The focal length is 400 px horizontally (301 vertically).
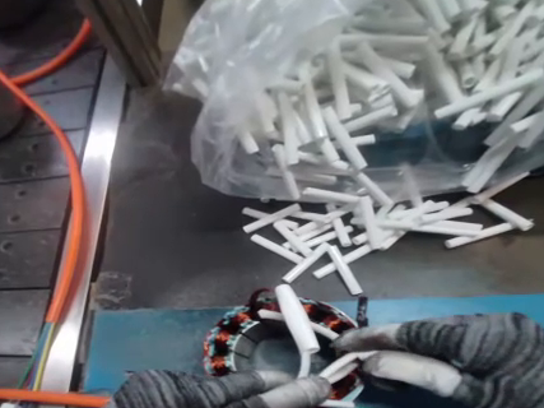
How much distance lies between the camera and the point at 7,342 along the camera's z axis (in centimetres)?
37.3

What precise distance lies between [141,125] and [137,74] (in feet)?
0.287

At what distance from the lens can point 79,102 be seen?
0.629 meters

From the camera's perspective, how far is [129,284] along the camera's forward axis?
395mm

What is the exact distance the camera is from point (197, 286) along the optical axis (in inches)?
15.35

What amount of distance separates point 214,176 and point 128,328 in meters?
0.210

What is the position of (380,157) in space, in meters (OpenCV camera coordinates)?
(0.086, -0.043, 0.370)

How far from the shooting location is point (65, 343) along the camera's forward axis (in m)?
0.361

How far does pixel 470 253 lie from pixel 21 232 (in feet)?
1.658

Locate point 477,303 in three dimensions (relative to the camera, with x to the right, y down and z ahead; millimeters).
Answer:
(176, 113, 346)

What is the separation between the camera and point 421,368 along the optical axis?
191 mm

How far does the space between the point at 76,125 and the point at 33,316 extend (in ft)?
1.174

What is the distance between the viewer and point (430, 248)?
395 millimetres

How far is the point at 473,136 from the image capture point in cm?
37.1

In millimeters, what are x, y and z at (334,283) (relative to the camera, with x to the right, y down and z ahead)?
(60, 100, 379)

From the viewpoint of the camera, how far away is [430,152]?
1.213 feet
